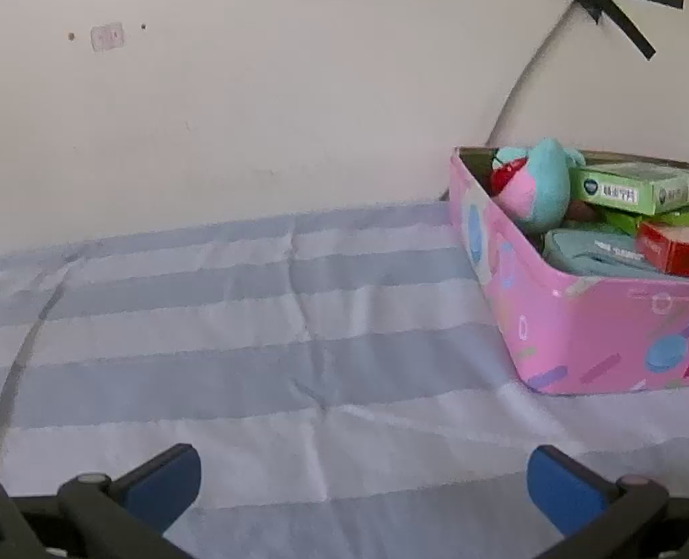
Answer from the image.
Is the bed sheet @ [240, 337] further away from the camera than the spot at pixel [430, 373]? True or false?
True
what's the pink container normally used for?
it's used for storing and keeping small items together.
Checking: how far is the spot @ [610, 330] from my camera right now? Answer in inches. Leave out the unit.
8.7
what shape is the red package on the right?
it's a rectangular box shape.
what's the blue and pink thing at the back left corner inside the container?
a plush toy
